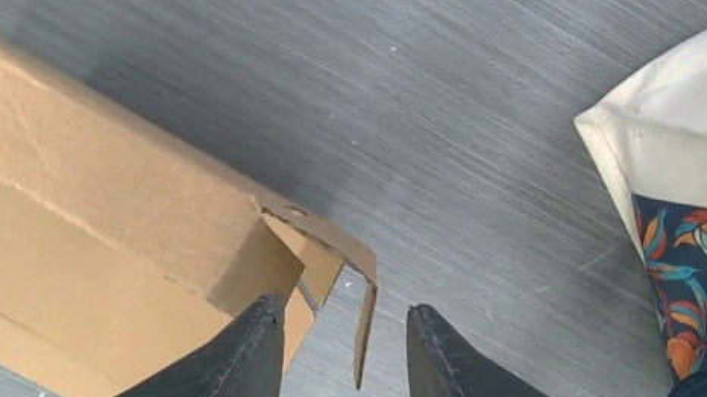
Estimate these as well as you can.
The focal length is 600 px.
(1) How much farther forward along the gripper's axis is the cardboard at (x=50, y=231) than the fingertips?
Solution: 15.7 cm
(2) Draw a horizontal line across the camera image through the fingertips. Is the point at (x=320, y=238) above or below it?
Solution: above
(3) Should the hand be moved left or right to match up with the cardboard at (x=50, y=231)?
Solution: left
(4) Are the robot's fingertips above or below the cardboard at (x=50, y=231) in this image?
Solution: below
